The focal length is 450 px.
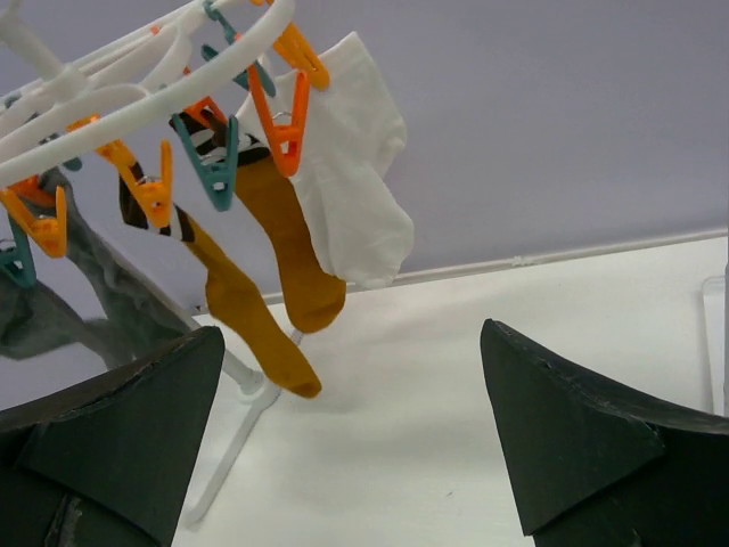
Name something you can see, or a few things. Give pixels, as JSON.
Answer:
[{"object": "white sock", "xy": [353, 171]}]

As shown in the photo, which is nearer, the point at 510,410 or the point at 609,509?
the point at 609,509

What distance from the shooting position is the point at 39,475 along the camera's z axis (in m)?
0.067

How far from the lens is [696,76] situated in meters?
0.394

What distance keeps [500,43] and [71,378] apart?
2.384ft

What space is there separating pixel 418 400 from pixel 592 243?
0.289m

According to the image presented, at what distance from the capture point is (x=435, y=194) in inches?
21.85

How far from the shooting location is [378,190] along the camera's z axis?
1.296ft

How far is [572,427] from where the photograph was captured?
85 mm

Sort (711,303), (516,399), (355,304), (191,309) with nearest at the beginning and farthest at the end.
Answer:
(516,399) < (711,303) < (355,304) < (191,309)

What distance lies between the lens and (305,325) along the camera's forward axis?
0.467 m

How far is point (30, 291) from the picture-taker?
32.3 cm

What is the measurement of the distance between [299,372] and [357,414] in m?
0.111

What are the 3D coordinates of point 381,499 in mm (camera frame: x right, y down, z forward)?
(15, 230, 461)

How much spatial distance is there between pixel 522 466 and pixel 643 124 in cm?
44.2

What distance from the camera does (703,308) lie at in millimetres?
441

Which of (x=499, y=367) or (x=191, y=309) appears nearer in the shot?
(x=499, y=367)

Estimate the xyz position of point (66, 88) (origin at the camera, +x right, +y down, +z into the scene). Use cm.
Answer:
(-16.1, -10.1, 23.8)
